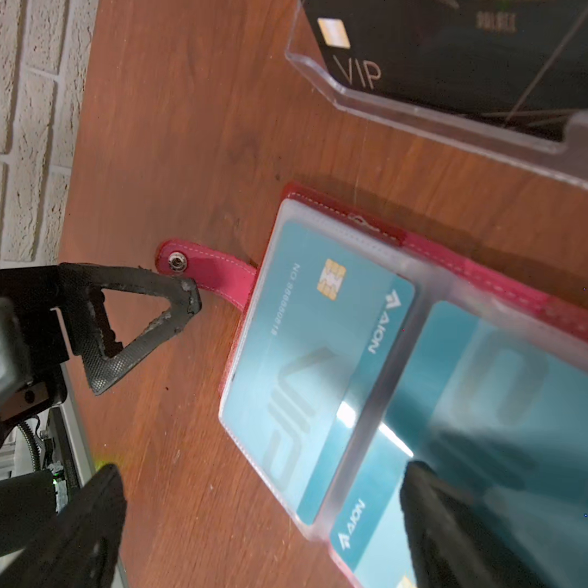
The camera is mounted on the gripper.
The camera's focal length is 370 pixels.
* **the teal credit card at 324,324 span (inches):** 3.3
